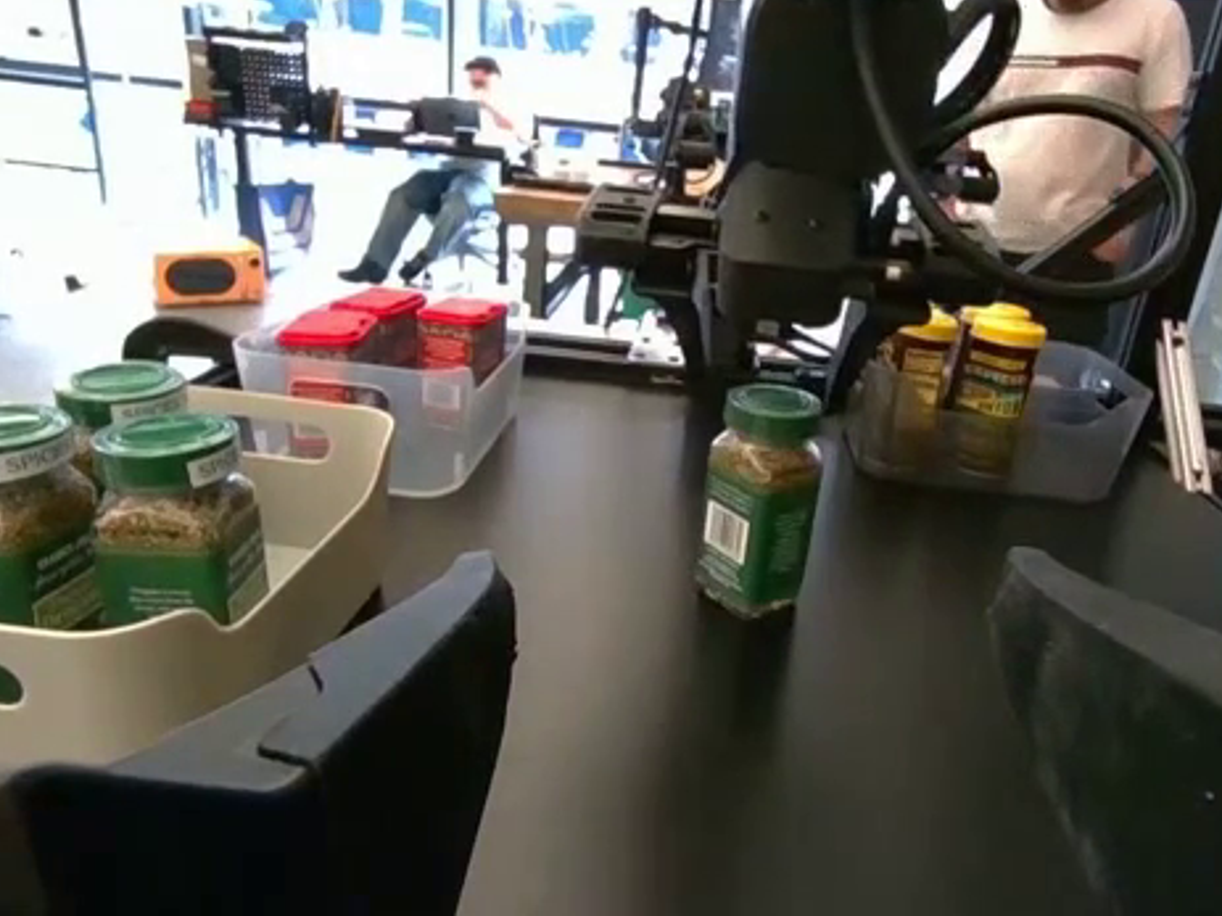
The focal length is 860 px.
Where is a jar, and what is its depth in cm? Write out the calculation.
Position in the image: (758, 502)
Edge pixels: (745, 616), (775, 382)
Span in the image = sqrt((775 - 745)^2 + (616 - 382)^2) = 236 px
Physical span: about 11.8 cm
Depth = focal length * physical span / span in the image = 860 * 11.8 / 236 = 43.0 cm
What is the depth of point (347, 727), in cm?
6.4
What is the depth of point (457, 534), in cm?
48.5
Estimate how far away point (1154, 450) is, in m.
0.721
